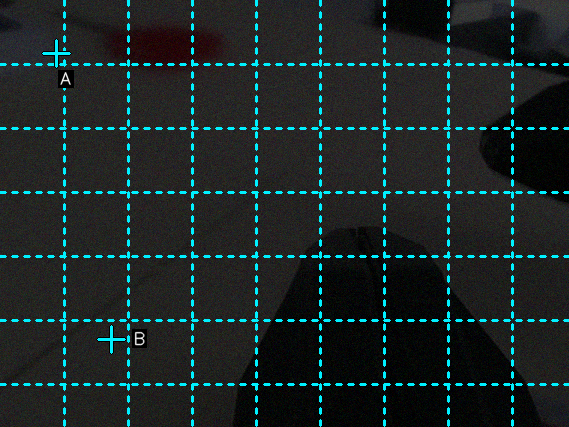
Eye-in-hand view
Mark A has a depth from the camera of 45.3 cm.
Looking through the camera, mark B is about 20.8 cm away.
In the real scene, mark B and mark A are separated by 31.4 cm, point to point.
